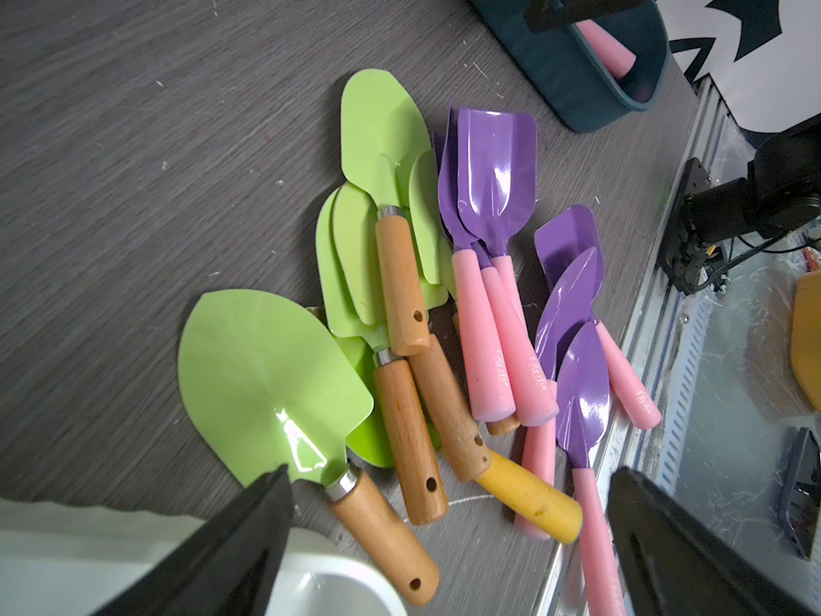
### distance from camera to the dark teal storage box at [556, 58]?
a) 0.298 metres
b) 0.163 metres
a) 0.298 metres

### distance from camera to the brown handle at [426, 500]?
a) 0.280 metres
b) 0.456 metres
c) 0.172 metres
c) 0.172 metres

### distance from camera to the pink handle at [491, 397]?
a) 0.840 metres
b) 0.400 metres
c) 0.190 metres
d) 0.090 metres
c) 0.190 metres

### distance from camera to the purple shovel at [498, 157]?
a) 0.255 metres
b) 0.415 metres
a) 0.255 metres

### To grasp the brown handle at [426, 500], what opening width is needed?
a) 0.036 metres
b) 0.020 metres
b) 0.020 metres

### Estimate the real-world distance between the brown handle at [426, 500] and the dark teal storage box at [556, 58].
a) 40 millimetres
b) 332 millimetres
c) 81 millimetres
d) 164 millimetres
b) 332 millimetres

